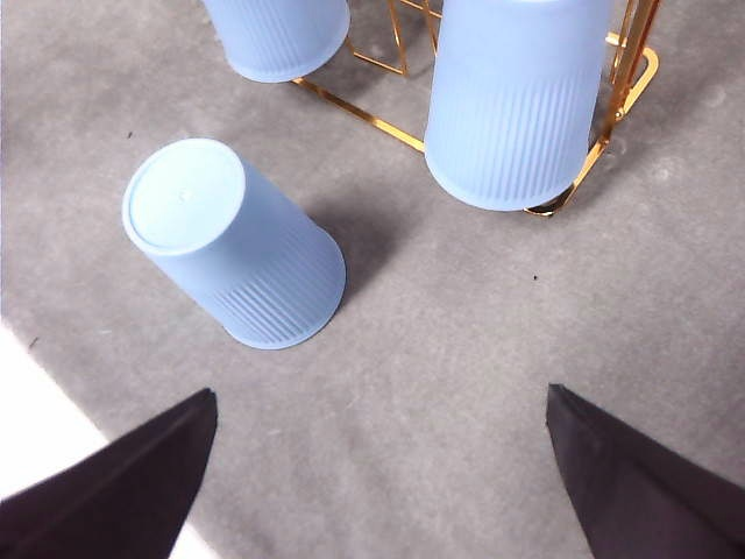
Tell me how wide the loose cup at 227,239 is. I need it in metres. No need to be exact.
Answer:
Something like 0.07 metres.
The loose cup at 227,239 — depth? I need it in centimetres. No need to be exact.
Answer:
Estimated at 22 centimetres.
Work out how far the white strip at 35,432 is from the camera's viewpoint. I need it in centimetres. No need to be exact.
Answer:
About 31 centimetres from the camera.
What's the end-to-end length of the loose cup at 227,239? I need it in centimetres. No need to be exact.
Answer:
Probably 12 centimetres.
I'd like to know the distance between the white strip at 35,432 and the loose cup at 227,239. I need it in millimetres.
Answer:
About 205 millimetres.
